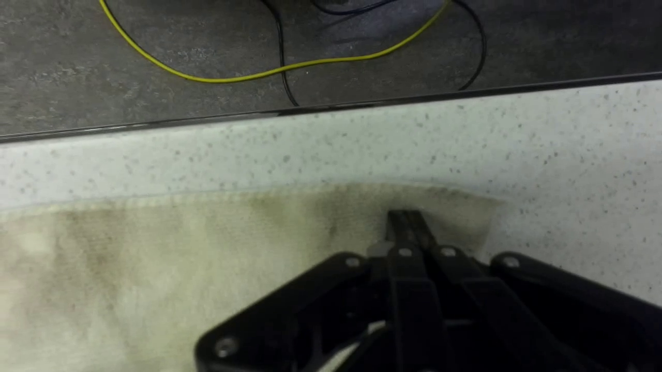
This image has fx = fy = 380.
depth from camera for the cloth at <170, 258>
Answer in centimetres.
16

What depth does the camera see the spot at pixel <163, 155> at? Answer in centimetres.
16

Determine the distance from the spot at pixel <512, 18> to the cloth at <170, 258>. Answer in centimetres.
124

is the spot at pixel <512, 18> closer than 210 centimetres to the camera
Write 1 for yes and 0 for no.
1

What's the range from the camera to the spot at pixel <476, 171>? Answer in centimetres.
18

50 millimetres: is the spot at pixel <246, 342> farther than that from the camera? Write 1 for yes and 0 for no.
1

